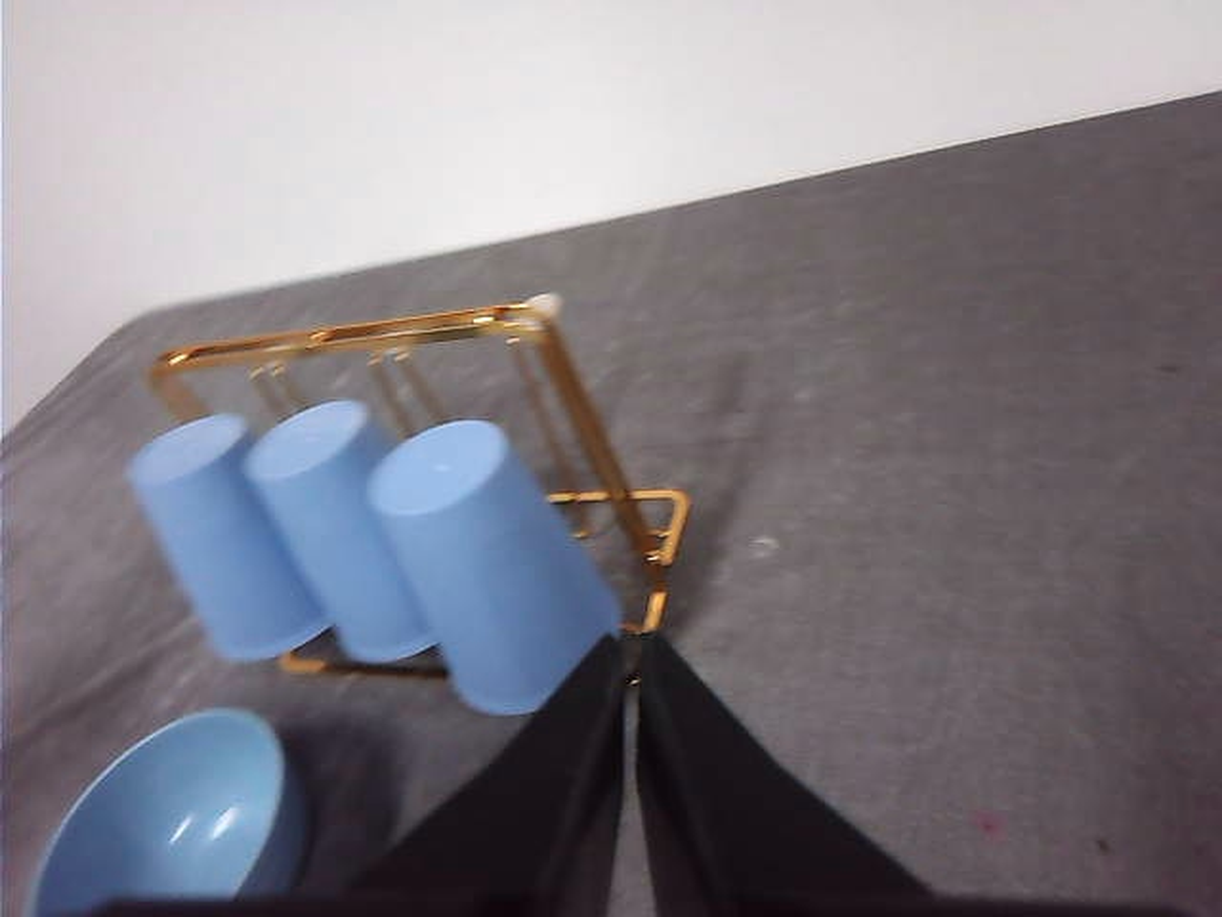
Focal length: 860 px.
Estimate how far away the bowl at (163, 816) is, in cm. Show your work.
Real size ≈ 11.2 cm
Opposite edges: (61, 821), (304, 795)
Size in the image = √((304 - 61)² + (821 - 795)²) = 244 px
Depth = focal length · real size / size in the image = 860 · 11.2 / 244 = 39.5 cm
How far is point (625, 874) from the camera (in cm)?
34.5
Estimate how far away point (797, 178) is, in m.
0.706
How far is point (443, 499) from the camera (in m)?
0.318
